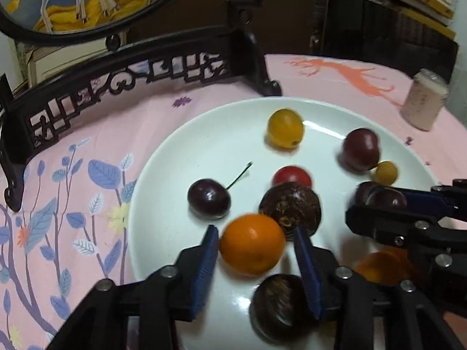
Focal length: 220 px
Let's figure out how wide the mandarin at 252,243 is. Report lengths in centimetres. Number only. 3.5
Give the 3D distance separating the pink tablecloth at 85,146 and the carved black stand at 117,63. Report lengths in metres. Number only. 0.103
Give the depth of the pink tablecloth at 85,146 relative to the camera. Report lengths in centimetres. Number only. 20.2
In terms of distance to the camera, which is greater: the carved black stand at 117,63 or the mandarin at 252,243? carved black stand
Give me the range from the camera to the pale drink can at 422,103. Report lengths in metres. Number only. 0.257
